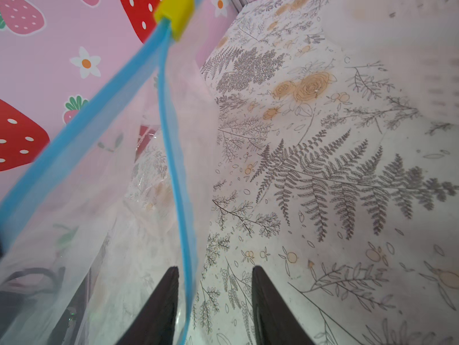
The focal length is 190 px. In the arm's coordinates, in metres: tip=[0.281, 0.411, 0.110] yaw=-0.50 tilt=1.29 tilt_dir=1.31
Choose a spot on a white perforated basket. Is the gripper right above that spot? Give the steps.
White perforated basket: at (431, 38)
Going straight down, the gripper lands at: (290, 305)
Gap right in the image ≈ 0.183 m
Gap up in the image ≈ 0.168 m
Image right, in the arm's axes = (cos(yaw), sin(yaw)) = (cos(-0.50), sin(-0.50)) = (0.878, -0.479)
Image up, in the arm's axes = (-sin(yaw), cos(yaw)) = (0.479, 0.878)
Move = gap right * image right + gap up * image up = 0.183 * (0.878, -0.479) + 0.168 * (0.479, 0.878) = (0.241, 0.060) m
Goal = tip + move = (0.281, 0.411) + (0.241, 0.060) = (0.522, 0.471) m
Length of the move = sqrt(0.241^2 + 0.060^2) = 0.248 m
Lined up (within 0.02 m)? 0.248 >= 0.02, so no
